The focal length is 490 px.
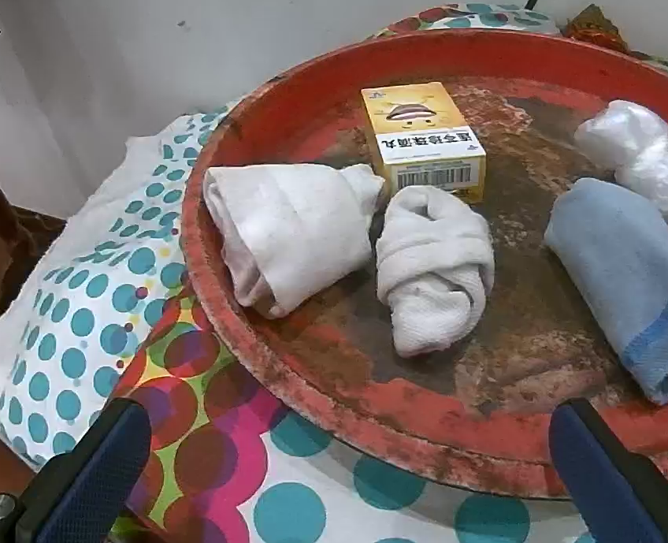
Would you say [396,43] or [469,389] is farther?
[396,43]

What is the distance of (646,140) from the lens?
201 mm

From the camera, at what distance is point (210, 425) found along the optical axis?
17.4 cm

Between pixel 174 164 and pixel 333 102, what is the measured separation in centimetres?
33.5

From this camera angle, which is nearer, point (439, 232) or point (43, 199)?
point (439, 232)

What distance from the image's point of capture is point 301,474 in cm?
15.7

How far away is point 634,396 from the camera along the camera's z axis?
155 mm

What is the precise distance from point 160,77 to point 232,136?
0.520 m

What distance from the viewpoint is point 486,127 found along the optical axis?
11.43 inches

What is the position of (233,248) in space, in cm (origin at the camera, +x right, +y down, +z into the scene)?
(-4.0, -0.9, 18.9)

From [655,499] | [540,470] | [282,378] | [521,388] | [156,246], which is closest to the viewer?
[655,499]

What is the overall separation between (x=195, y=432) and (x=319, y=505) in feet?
0.183

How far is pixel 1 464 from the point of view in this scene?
0.823 m

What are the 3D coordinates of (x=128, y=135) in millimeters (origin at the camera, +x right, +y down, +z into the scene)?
(-373, -245, 800)

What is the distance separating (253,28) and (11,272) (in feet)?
2.505

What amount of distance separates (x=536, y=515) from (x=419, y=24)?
384 millimetres

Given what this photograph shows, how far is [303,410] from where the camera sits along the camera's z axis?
13.3 cm

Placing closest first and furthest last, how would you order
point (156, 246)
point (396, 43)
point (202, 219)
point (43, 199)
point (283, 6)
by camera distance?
point (202, 219), point (396, 43), point (156, 246), point (283, 6), point (43, 199)

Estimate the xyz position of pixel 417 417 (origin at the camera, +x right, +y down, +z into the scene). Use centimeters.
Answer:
(2.9, 5.2, 16.5)

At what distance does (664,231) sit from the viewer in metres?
0.155

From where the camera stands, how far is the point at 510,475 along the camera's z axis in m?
0.111

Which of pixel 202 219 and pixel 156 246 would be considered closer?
pixel 202 219

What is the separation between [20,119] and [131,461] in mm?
1148
